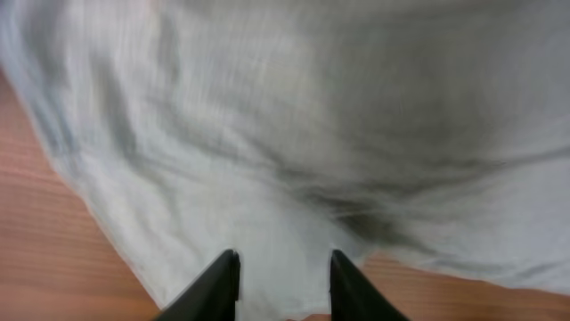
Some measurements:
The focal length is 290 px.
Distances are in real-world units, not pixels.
Q: Calculate the distance from the spot at pixel (445, 300) to the spot at pixel (448, 200).
A: 6.3 inches
Q: Which is farther from the spot the photo was taken from, the spot at pixel (458, 111) or the spot at pixel (445, 300)?
A: the spot at pixel (445, 300)
Q: Looking at this photo, what's the depth of the spot at pixel (552, 165)?
A: 9.0 inches
Q: How much distance separates the camera from the spot at pixel (23, 264)?
A: 7.9 inches
Q: In terms of distance from the camera, does the spot at pixel (448, 200) exceed the spot at pixel (264, 196)? Return a boolean.
A: true
Q: camera to the spot at pixel (19, 258) distance pls
A: 7.7 inches
Q: If you stretched a string from the spot at pixel (552, 165) straight to the spot at pixel (19, 258), how long would it be?
A: 15.9 inches
